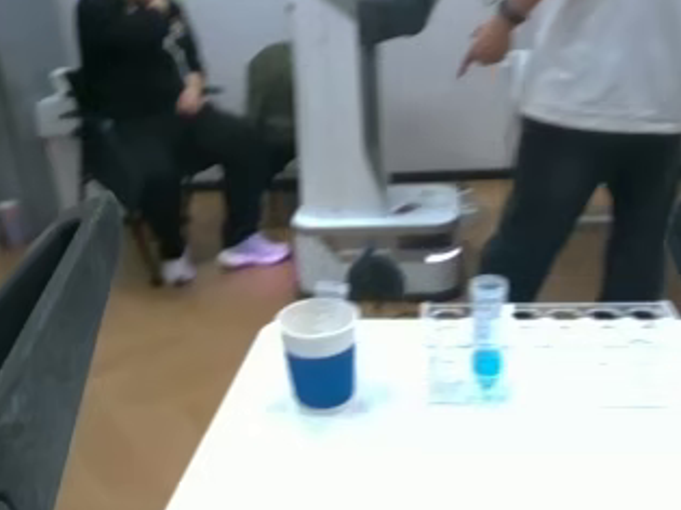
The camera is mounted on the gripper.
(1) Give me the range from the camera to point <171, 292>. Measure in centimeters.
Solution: I'd estimate 262.4 centimeters.
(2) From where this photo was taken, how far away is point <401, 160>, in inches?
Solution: 147.4 inches, roughly.
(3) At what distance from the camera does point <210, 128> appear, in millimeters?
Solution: Roughly 2661 millimeters from the viewpoint.
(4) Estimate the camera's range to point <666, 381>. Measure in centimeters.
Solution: About 67.3 centimeters.
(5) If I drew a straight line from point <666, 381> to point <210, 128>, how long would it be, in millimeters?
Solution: Roughly 2230 millimeters.
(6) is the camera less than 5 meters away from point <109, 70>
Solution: Yes.
